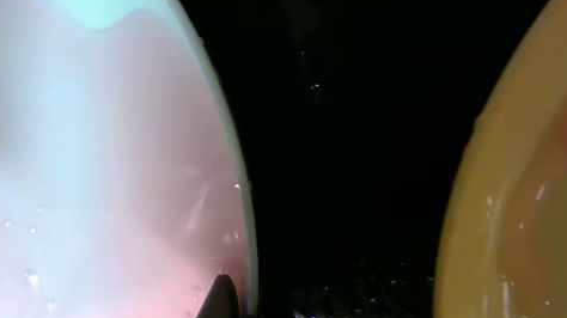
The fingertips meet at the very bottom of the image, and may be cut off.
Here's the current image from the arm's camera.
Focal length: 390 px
**Question:** Is the yellow plate seen at (548,226) less than 10 centimetres from where the fingers end?
**Answer:** yes

